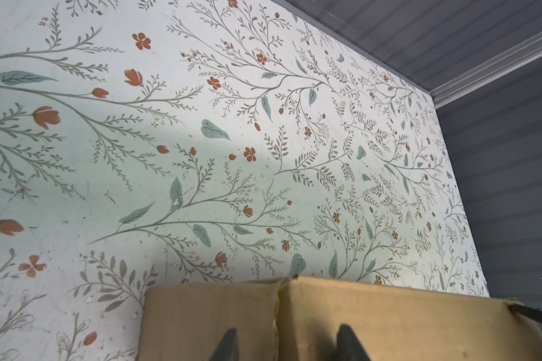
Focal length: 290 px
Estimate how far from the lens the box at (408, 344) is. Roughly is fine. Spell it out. Eleven centimetres
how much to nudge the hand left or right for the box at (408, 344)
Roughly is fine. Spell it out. Right by five centimetres
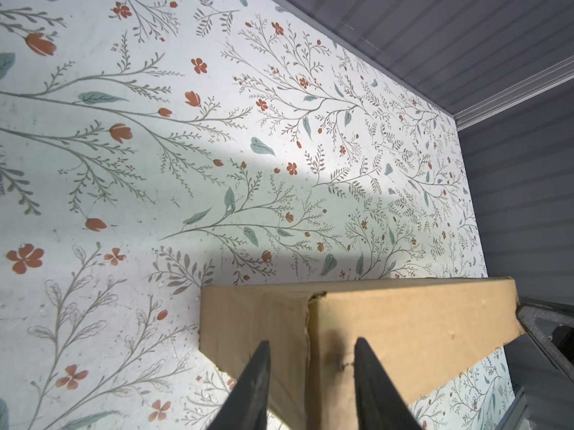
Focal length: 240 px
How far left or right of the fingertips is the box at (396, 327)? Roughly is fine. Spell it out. Right by four centimetres
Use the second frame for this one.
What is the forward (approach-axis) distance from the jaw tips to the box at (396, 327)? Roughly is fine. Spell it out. Two centimetres
